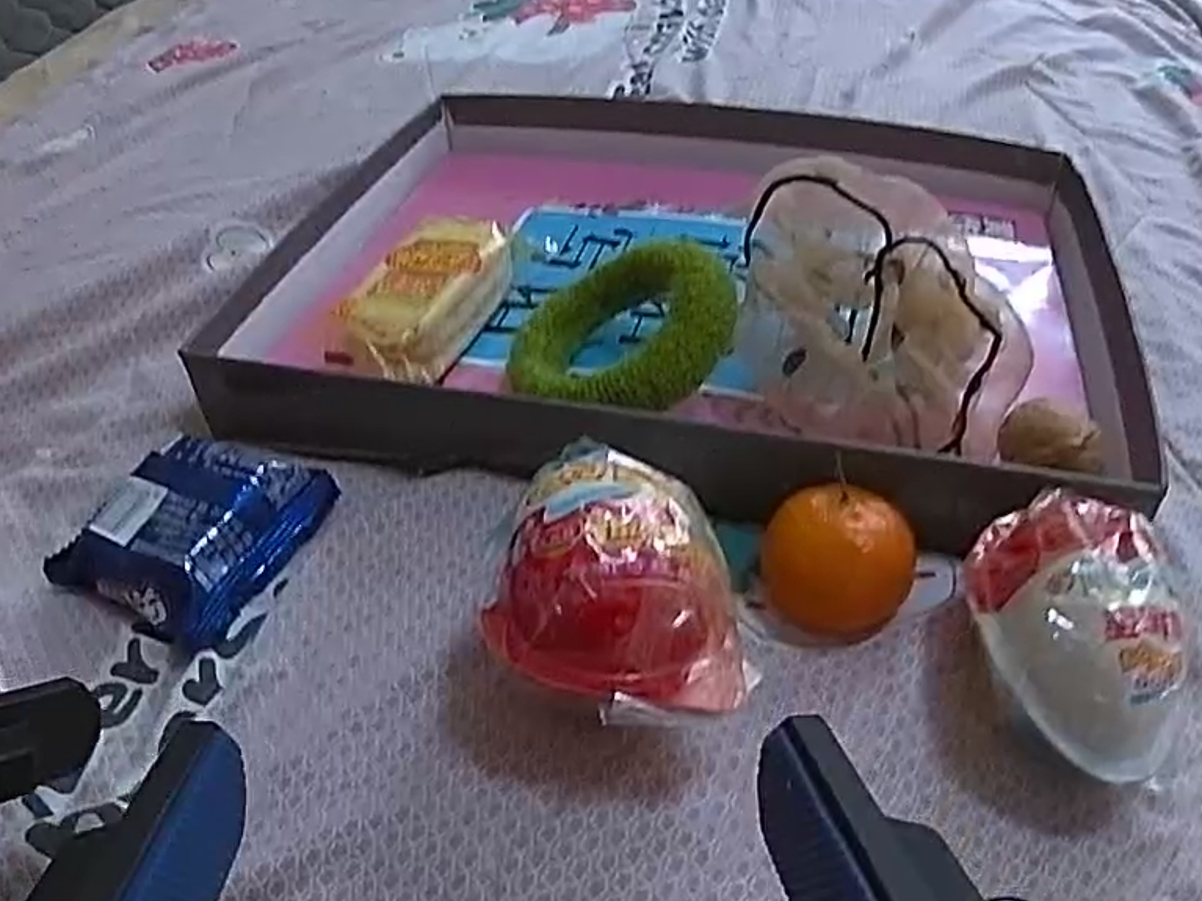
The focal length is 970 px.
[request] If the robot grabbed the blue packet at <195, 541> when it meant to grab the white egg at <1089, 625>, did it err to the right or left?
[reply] left
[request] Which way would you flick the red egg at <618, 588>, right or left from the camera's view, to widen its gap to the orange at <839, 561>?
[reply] left
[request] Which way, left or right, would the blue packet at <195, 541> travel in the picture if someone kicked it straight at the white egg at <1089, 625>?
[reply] right
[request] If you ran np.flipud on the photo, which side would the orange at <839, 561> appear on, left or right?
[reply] right
